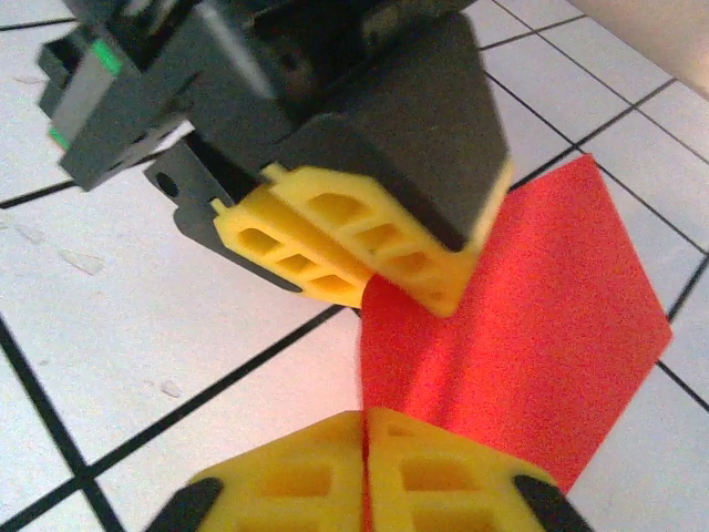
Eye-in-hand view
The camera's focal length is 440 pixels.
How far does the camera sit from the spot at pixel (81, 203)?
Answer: 164 millimeters
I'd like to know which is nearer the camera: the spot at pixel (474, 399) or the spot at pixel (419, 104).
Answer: the spot at pixel (419, 104)
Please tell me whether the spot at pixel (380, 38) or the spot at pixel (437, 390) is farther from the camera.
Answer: the spot at pixel (437, 390)
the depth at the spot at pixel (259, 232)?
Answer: 106 millimeters
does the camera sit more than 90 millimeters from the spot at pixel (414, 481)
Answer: no
